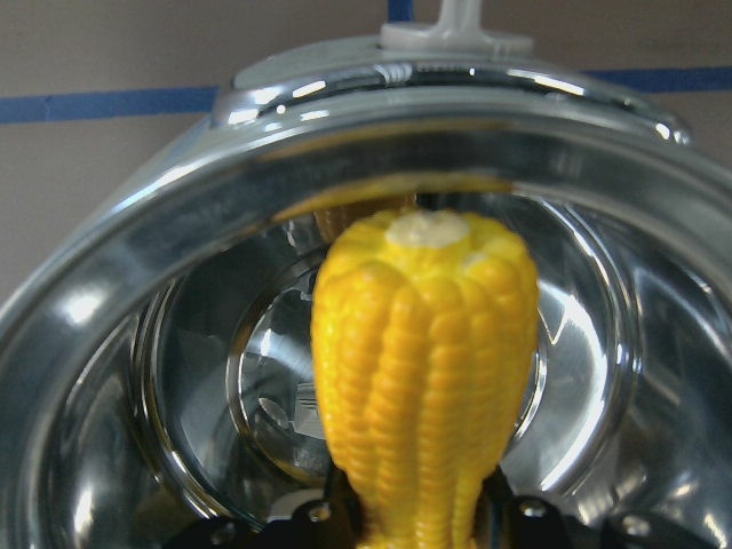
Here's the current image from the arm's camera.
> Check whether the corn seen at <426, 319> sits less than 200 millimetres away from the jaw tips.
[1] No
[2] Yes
2
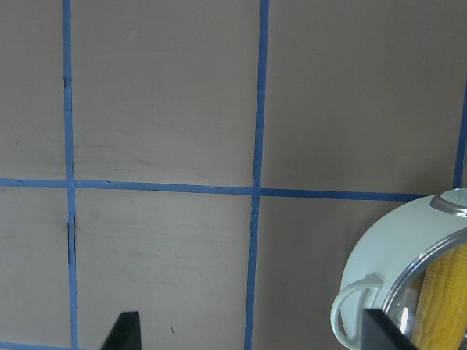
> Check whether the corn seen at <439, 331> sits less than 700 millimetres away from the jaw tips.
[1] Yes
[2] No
1
